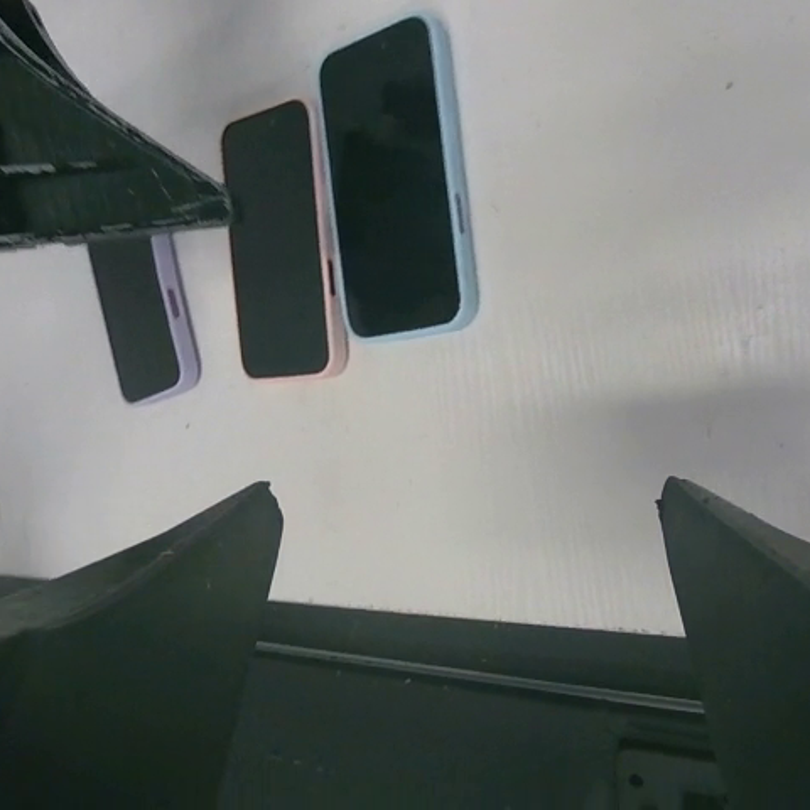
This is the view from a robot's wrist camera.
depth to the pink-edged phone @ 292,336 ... 0.360 m
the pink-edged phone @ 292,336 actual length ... 0.144 m
